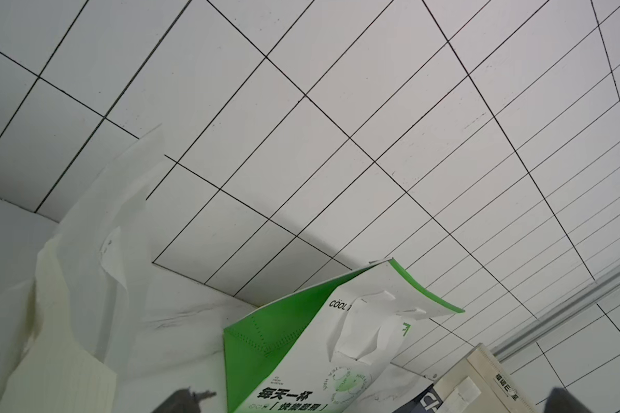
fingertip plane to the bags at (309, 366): 239 mm
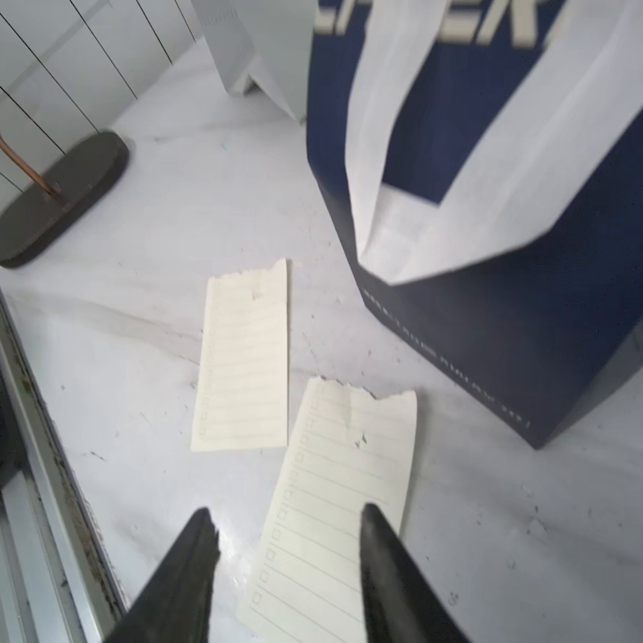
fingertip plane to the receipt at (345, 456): 89 mm
